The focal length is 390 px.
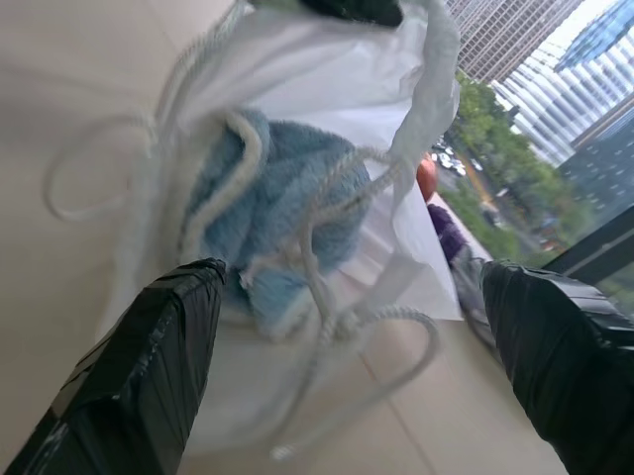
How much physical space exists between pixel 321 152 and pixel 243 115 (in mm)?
43

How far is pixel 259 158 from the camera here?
183 mm

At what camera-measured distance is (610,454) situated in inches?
2.44

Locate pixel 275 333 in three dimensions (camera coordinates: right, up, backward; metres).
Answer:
(-0.019, -0.050, -0.206)

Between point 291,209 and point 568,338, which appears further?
point 291,209

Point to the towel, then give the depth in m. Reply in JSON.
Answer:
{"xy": [273, 214], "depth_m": 0.192}

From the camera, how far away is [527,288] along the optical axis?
0.081 metres

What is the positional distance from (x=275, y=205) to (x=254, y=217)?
12 millimetres

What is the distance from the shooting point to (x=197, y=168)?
188mm

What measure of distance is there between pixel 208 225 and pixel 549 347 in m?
0.147

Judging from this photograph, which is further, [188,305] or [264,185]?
[264,185]

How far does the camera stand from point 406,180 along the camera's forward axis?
15.1 cm

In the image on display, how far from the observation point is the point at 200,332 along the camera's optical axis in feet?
0.271

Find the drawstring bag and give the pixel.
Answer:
(327, 78)

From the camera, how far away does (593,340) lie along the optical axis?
0.205ft

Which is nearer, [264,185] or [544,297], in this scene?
[544,297]

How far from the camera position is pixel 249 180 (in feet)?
0.600

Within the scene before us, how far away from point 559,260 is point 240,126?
0.624 metres

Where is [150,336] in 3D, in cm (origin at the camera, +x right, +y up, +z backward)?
(-2.6, -1.6, -6.3)
